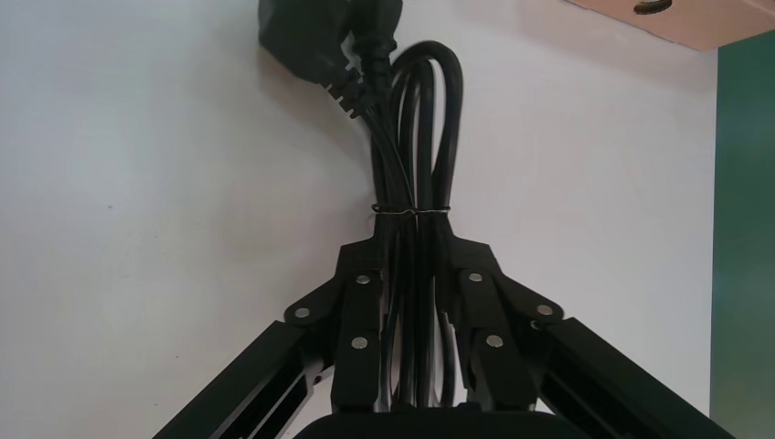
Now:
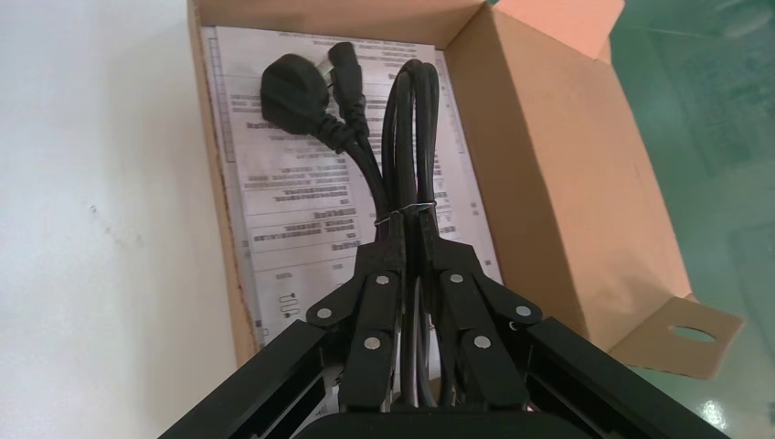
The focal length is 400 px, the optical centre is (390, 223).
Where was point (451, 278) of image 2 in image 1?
on the gripper
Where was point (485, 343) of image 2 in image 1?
on the gripper
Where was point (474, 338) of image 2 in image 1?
on the gripper
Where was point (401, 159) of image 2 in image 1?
moved
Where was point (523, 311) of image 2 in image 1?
on the gripper
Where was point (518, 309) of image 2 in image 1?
on the gripper
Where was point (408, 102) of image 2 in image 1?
moved
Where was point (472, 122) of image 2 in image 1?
out of view
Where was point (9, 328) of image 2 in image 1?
out of view
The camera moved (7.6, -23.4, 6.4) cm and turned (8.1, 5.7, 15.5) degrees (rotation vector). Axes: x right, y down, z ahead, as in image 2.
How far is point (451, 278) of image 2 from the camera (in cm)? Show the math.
In image 1: it moves with the camera, so can't triangulate
Depth: about 11.3 cm
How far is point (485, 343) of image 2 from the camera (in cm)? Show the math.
In image 1: it moves with the camera, so can't triangulate
Depth: about 8.9 cm
